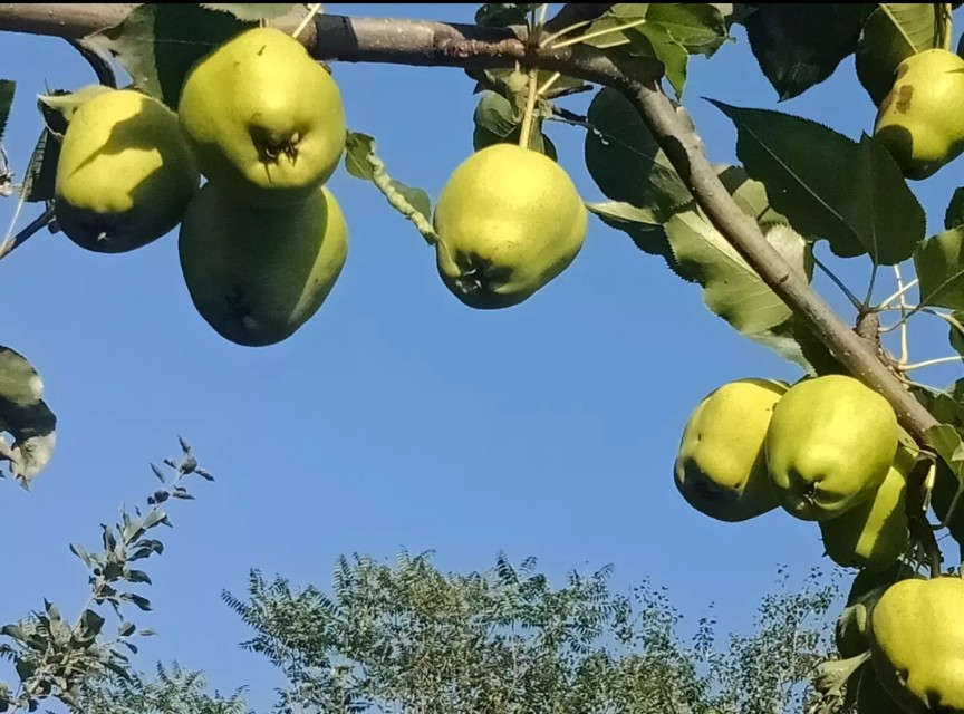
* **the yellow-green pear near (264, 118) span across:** 0.065 m
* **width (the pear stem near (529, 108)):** 0.004 m
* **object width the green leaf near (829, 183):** 0.053 m
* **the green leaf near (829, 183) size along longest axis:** 0.117 m
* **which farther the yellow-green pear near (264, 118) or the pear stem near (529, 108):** the pear stem
